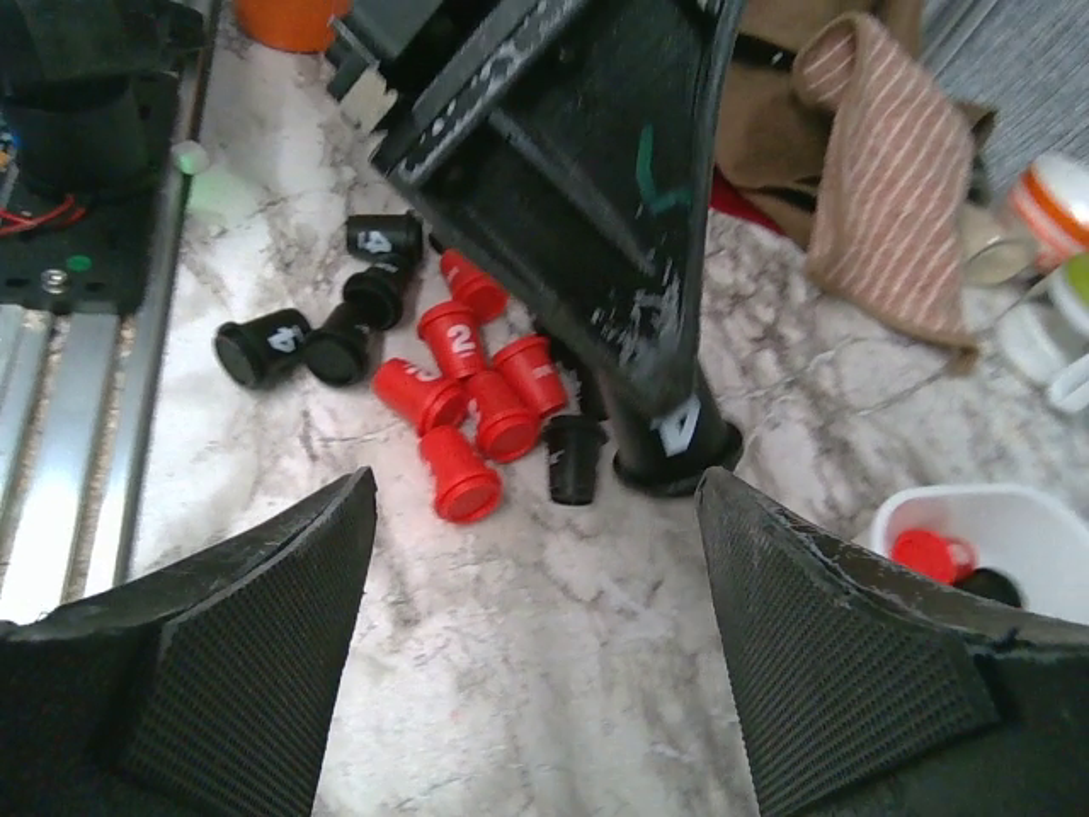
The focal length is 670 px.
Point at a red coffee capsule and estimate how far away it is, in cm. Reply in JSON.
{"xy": [433, 400], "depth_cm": 33.7}
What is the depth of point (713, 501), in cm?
14.1
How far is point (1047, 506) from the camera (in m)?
0.37
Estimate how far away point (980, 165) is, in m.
0.60
